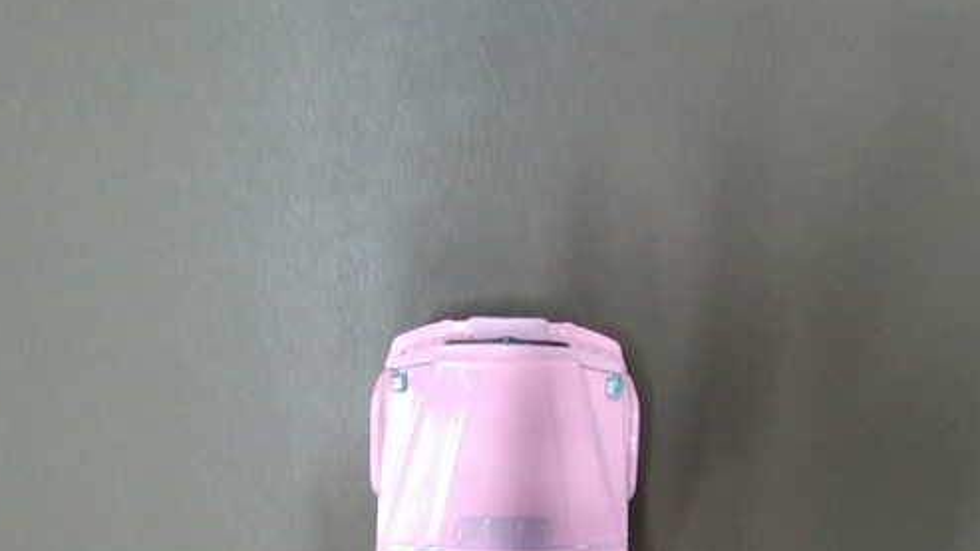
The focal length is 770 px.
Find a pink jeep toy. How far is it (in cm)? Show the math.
Position in the image: (503, 464)
Edges: (372, 482), (635, 482)
Span in the image = 635 − 372 = 263 px
Physical span ≈ 4.7 cm
Depth = focal length × physical span ÷ span in the image = 770 × 4.7 ÷ 263 = 13.8 cm
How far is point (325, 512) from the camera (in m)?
0.17
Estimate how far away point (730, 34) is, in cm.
15.2
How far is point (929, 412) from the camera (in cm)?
16.4
